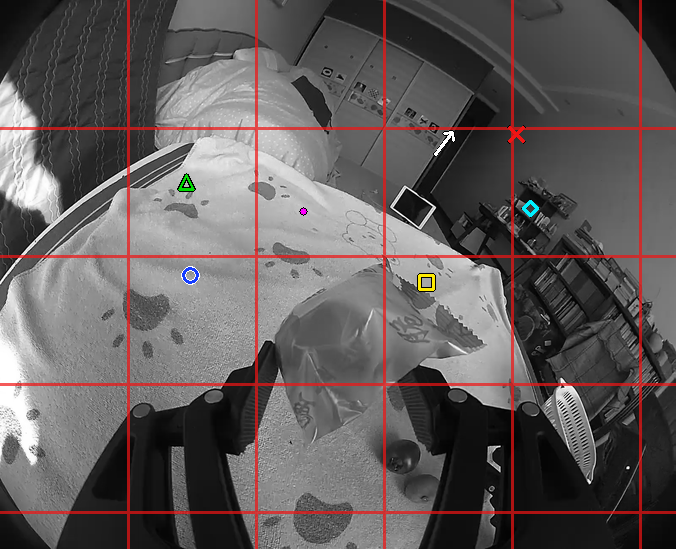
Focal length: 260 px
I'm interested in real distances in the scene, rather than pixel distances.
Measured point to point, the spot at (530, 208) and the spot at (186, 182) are 3360 millimetres apart.
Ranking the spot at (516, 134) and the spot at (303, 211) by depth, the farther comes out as the spot at (516, 134).
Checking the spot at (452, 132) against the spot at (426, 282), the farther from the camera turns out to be the spot at (452, 132).
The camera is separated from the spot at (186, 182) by 291 millimetres.
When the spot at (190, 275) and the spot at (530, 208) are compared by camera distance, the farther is the spot at (530, 208).
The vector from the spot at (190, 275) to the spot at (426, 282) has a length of 324 millimetres.
